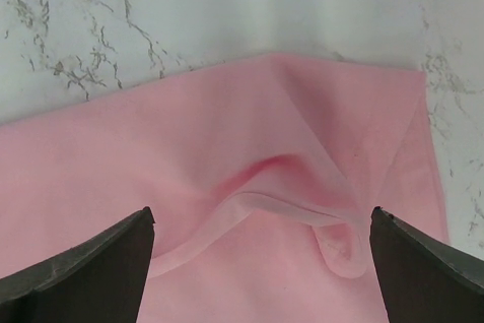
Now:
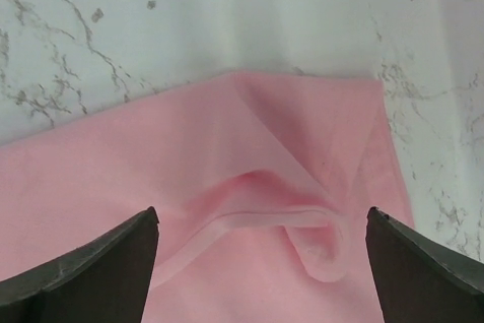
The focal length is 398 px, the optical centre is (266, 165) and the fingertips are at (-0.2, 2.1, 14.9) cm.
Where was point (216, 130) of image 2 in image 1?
[247, 112]
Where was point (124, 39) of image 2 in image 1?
[162, 14]
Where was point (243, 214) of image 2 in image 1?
[266, 198]
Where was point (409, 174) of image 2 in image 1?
[446, 171]
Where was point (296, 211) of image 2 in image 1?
[320, 201]
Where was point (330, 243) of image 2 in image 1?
[353, 237]
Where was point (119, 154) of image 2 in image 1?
[149, 131]
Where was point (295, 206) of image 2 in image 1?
[320, 196]
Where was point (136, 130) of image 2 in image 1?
[168, 107]
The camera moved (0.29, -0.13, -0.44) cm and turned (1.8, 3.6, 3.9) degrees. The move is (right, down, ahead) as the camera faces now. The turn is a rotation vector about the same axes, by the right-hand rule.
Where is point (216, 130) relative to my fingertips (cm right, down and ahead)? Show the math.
In image 1: (247, 112)
Lens distortion: small
Without the rotation = (247, 112) rotated by (-1.8, -3.6, -3.9) degrees = (219, 127)
Shift in x = 219 - 216 = 3 px, too small to triangulate
Depth by eye ≈ 20.9 cm
Right of the camera = (x - centre x) · depth / focal length = (216 - 266) · 20.9 / 398 = -2.6 cm
Down from the camera = (y - centre y) · depth / focal length = (130 - 165) · 20.9 / 398 = -1.8 cm
Offset = (right, down, depth) - fingertips = (-2.6, -1.8, 20.9) - (-0.2, 2.1, 14.9) = (-2.4, -3.9, 6.0) cm
Would the fingertips close on that exact spot? no
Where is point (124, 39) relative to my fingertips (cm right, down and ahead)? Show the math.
In image 1: (162, 14)
Lens distortion: small
Without the rotation = (162, 14) rotated by (-1.8, -3.6, -3.9) degrees = (126, 34)
Shift in y = 34 - 39 = -5 px, too small to triangulate
Depth by eye ≈ 20.0 cm
Right of the camera = (x - centre x) · depth / focal length = (124 - 266) · 20.0 / 398 = -7.1 cm
Down from the camera = (y - centre y) · depth / focal length = (39 - 165) · 20.0 / 398 = -6.3 cm
Offset = (right, down, depth) - fingertips = (-7.1, -6.3, 20.0) - (-0.2, 2.1, 14.9) = (-6.9, -8.4, 5.1) cm
Would the fingertips close on that exact spot? no
